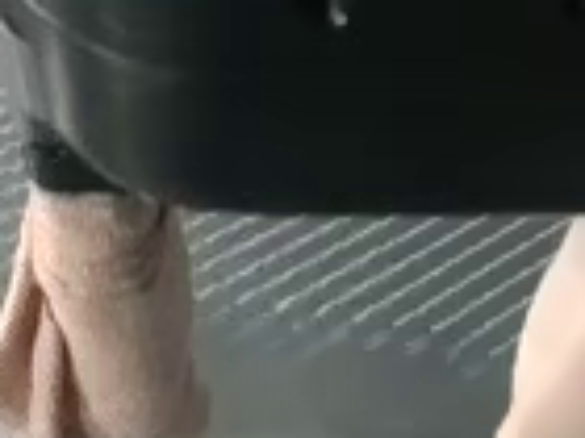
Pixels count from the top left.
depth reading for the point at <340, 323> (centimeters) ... 64.0
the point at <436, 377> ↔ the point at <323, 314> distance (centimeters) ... 6.6
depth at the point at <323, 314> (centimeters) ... 64.3
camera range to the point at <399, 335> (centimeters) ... 63.8
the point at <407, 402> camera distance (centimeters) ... 60.8
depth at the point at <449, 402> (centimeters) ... 61.1
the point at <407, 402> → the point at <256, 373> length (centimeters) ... 7.4
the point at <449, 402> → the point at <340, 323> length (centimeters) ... 7.0
